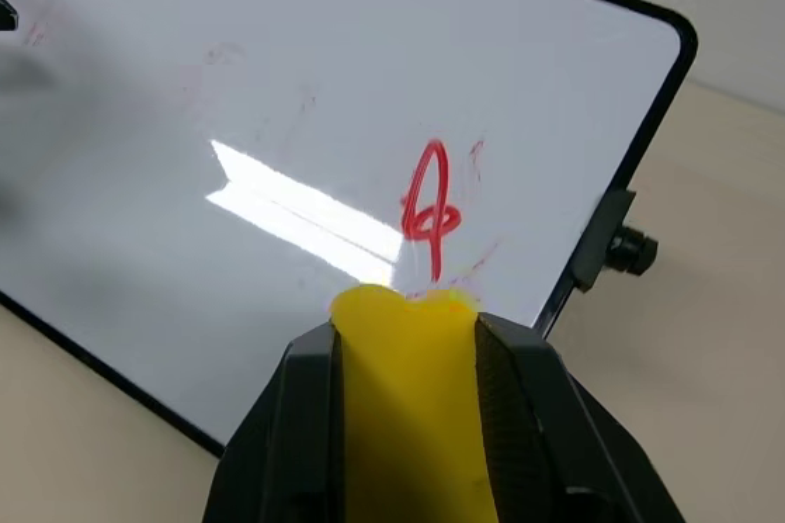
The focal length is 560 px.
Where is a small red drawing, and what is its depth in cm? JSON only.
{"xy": [441, 218], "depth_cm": 15.3}
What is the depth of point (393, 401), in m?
0.093
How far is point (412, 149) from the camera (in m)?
0.158
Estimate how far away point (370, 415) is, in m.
0.092
